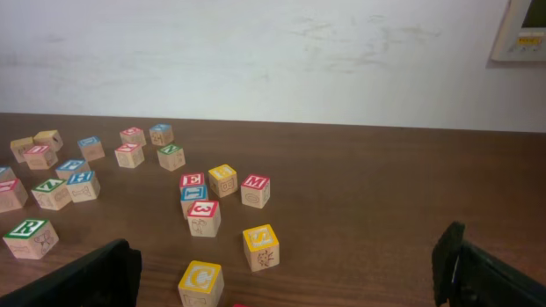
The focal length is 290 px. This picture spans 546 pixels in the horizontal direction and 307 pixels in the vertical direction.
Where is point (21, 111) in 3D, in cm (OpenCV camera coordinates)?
(-61.3, -10.3, 68.6)

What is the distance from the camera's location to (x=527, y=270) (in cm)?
29.2

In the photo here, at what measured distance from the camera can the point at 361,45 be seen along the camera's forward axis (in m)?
0.54

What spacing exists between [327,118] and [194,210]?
1.252 ft

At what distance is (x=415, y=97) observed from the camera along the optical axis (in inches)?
22.63

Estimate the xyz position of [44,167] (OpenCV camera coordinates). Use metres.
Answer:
(-0.378, 0.023, 0.466)

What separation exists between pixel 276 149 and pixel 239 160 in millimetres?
76

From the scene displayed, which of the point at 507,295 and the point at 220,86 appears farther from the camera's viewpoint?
the point at 220,86

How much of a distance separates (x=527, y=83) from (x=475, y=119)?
104mm

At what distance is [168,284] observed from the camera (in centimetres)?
28.0

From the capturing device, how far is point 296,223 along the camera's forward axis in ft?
1.16

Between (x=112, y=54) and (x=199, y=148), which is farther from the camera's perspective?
(x=112, y=54)

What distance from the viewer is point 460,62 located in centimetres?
53.4

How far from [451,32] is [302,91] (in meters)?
0.29

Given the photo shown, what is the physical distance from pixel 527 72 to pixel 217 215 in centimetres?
61.8

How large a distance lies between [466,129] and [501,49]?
0.16m

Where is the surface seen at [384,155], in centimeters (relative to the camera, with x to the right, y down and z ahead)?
(19.7, 0.3, 50.4)

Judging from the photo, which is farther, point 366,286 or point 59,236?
point 59,236

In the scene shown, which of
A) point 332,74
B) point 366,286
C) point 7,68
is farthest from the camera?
point 7,68

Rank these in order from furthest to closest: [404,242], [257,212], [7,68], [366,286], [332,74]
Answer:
[7,68] → [332,74] → [257,212] → [404,242] → [366,286]

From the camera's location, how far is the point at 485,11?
49.0 centimetres

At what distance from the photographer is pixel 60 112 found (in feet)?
2.22

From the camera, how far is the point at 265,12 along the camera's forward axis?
1.729 feet
